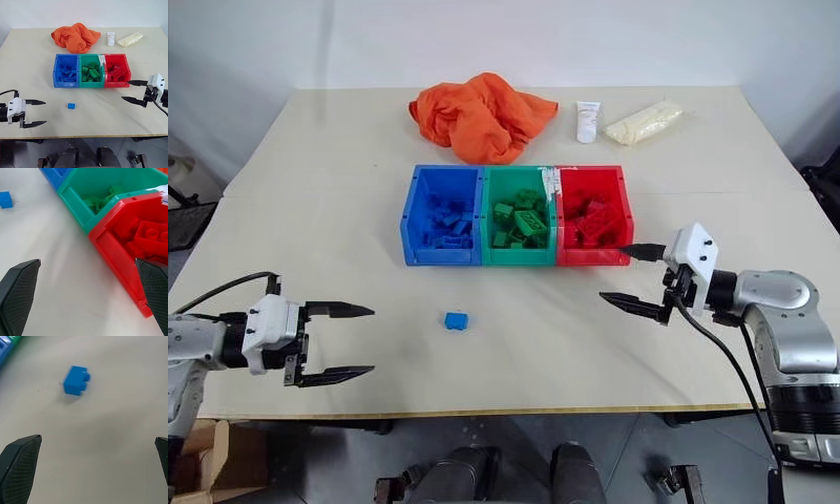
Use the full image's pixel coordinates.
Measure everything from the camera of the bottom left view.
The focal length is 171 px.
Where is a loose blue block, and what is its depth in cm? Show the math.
Pixel: (76, 381)
Endpoints: (70, 394), (82, 367)
Span in the image = sqrt((82 - 70)^2 + (394 - 367)^2) = 30 px
Physical span: about 3.6 cm
Depth = focal length * physical span / span in the image = 171 * 3.6 / 30 = 20.5 cm
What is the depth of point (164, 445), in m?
0.092
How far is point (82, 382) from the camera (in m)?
0.190
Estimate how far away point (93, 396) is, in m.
0.197
